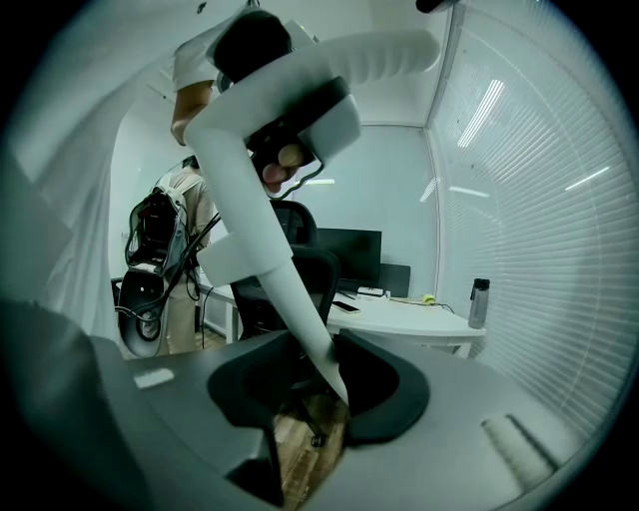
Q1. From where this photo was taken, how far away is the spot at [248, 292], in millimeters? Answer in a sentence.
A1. The depth of the spot at [248, 292] is 623 mm.

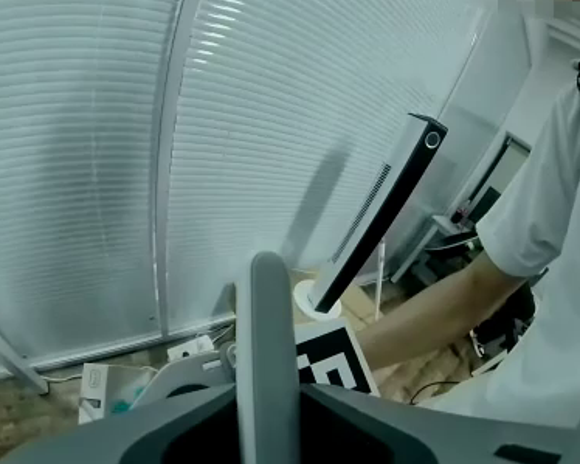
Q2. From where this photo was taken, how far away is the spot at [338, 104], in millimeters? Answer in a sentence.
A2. The depth of the spot at [338, 104] is 779 mm.

